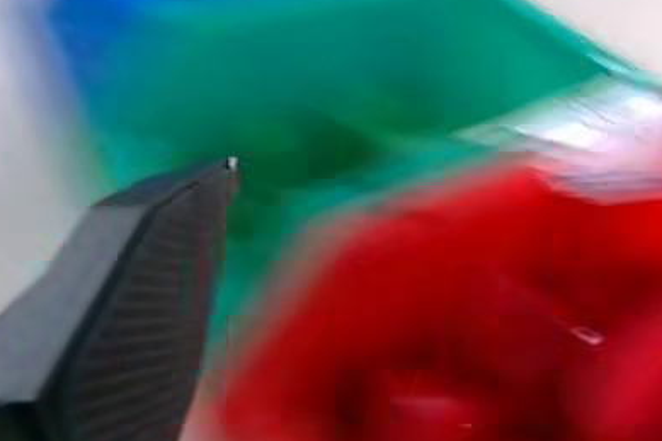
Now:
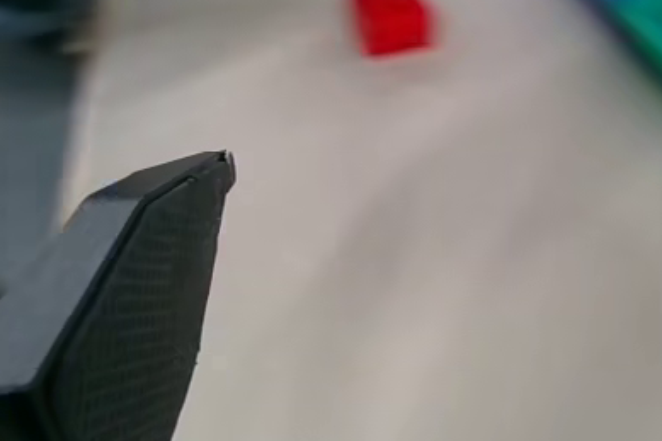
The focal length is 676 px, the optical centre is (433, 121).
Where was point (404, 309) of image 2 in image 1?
out of view
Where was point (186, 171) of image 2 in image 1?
on the gripper
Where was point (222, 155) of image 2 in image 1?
on the gripper
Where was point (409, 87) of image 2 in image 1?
out of view
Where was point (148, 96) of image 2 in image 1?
out of view
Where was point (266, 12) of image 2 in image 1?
out of view
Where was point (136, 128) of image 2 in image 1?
out of view
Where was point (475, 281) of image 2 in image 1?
out of view
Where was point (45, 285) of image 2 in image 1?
on the gripper
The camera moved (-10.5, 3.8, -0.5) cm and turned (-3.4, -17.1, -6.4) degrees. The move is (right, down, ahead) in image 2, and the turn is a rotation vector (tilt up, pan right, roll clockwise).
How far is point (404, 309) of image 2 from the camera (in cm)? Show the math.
In image 1: out of view, so can't triangulate
Depth by eye ≈ 19.1 cm
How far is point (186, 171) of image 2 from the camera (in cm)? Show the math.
In image 1: it moves with the camera, so can't triangulate
Depth by eye ≈ 8.3 cm
